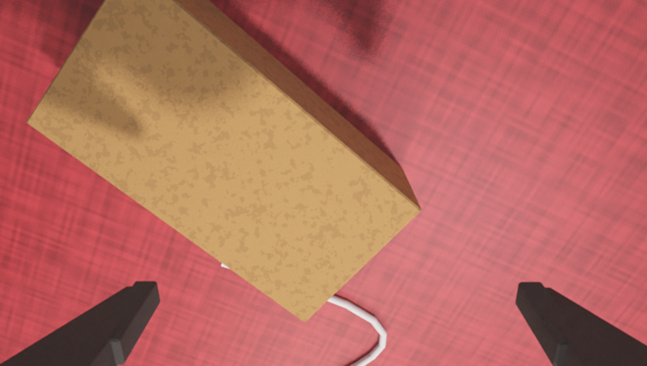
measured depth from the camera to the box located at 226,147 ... 7.3 inches
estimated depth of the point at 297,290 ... 8.2 inches
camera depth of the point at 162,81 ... 6.9 inches
